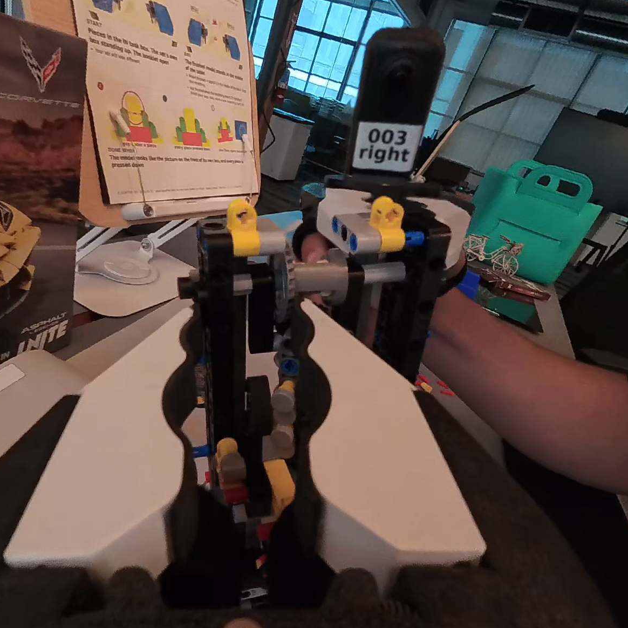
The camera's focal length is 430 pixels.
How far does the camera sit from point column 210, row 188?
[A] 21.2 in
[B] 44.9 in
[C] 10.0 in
A
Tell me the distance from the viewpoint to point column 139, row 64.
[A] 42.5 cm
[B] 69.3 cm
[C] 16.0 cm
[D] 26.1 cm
A
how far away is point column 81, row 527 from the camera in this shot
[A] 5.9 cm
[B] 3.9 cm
A
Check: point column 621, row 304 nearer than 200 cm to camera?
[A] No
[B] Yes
B
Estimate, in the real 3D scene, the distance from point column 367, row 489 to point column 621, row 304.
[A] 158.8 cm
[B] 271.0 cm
A
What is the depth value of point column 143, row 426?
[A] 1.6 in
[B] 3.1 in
B
